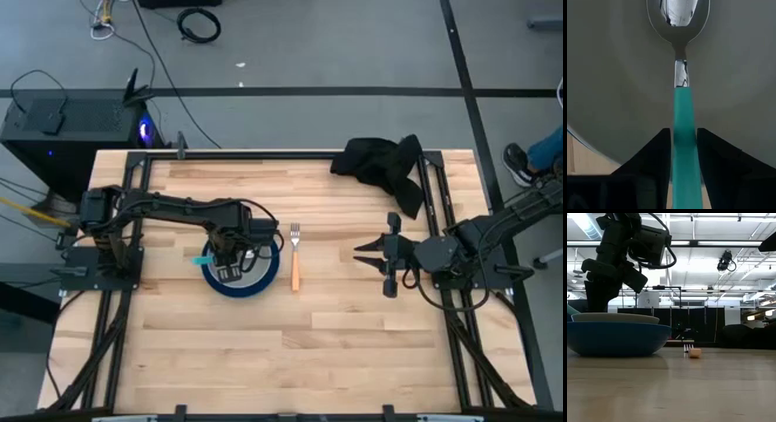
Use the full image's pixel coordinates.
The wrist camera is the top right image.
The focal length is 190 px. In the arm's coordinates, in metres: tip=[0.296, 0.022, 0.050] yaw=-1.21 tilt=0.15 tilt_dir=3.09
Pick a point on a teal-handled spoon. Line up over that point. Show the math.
Teal-handled spoon: pixel (682, 110)
Going straight down, the gripper lands at: (685, 139)
Error right in the image ≈ -0.002 m
Error up in the image ≈ 0.018 m
Image right, in the arm's axes = (cos(yaw), sin(yaw)) = (cos(-1.21), sin(-1.21)) = (0.353, -0.936)
Image up, in the arm's axes = (-sin(yaw), cos(yaw)) = (0.936, 0.353)
Move = error right × image right + error up × image up = -0.002 × (0.353, -0.936) + 0.018 × (0.936, 0.353) = (0.016, 0.008) m
Goal = tip + move = (0.296, 0.022) + (0.016, 0.008) = (0.312, 0.030) m
Distance to move = √(0.016² + 0.008²) = 0.018 m
Lined up before the move (within 0.02 m)? 0.018 < 0.02, so yes
